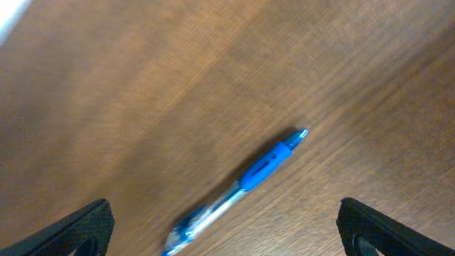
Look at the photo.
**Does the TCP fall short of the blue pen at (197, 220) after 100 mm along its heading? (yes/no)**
No

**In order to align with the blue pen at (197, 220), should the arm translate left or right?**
Left

